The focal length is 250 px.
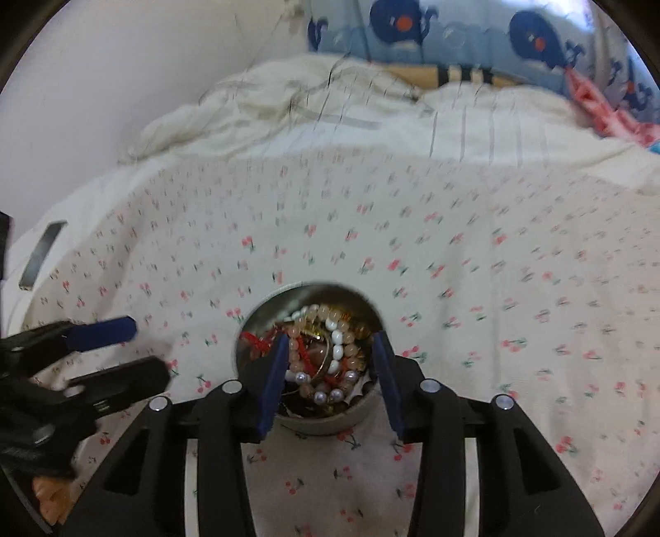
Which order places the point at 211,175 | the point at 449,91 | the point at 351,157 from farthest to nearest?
the point at 449,91 → the point at 211,175 → the point at 351,157

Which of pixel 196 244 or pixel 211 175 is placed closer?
pixel 196 244

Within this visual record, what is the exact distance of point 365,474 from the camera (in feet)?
0.387

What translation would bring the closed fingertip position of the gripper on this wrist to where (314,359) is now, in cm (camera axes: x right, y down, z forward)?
(-1.2, 1.5, 2.3)

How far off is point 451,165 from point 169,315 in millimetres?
423

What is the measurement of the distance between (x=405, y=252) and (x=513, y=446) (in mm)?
205

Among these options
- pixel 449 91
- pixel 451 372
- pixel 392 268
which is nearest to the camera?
pixel 451 372

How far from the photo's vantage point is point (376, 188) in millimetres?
302

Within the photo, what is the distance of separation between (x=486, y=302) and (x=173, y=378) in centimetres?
27.0

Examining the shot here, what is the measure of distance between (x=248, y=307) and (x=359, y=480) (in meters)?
0.170

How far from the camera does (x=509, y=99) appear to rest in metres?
0.412

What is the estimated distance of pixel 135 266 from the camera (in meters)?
0.310

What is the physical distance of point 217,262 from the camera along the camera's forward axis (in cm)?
25.9

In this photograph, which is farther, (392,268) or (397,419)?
(392,268)

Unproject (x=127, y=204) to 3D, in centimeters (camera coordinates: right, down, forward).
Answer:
(-35.7, -12.8, 32.4)

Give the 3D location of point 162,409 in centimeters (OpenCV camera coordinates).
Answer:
(-5.5, 4.3, 6.0)

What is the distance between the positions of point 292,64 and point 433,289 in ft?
2.760

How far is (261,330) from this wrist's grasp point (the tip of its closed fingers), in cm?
6.4

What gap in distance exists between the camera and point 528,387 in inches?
4.66

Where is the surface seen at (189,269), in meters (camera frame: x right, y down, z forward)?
(-0.164, -0.010, 0.263)

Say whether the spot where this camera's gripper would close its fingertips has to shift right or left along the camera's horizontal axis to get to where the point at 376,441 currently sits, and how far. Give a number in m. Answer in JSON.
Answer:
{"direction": "right", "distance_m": 0.028}

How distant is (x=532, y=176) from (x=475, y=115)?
196 millimetres

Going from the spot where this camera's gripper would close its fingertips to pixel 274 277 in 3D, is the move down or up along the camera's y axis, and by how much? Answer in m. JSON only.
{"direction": "up", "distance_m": 0.037}

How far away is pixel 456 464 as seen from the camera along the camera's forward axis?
0.141ft

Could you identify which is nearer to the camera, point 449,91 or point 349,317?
point 349,317

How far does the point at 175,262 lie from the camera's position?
0.276m

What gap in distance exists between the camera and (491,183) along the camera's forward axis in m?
0.254
